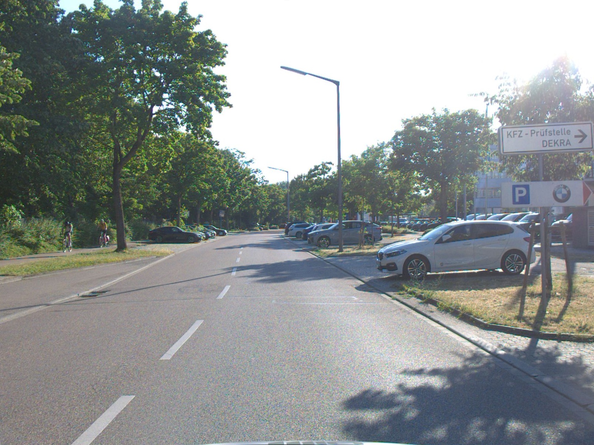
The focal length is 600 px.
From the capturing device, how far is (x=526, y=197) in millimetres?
65523

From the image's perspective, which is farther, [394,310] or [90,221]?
[90,221]

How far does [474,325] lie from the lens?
30.2ft

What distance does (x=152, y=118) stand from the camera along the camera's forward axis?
33873 mm

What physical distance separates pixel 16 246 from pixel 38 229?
558cm

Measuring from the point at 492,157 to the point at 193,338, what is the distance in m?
7.43

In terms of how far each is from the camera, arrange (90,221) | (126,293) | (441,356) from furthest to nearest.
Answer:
(90,221)
(126,293)
(441,356)

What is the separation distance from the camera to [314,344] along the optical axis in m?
7.90

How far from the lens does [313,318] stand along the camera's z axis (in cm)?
1012

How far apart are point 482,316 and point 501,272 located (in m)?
8.11

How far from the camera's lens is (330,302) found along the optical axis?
40.6 ft

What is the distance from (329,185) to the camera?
5235cm

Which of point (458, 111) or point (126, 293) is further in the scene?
point (458, 111)

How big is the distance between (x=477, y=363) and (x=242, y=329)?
12.1 ft

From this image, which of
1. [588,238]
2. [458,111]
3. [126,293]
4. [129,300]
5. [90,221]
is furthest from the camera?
[90,221]

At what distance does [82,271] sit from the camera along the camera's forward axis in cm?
2226

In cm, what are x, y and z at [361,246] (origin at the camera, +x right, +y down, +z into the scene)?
(348, 125, 3245)

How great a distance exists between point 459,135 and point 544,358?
95.8ft

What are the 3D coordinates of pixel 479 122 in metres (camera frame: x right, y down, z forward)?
(10.75, -5.60, 35.46)

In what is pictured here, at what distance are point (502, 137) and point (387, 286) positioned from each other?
605 centimetres

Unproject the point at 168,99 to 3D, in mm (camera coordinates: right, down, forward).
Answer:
(-7197, -6567, 33477)

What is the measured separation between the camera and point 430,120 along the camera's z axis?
36472 mm

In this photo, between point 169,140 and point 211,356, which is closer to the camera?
point 211,356
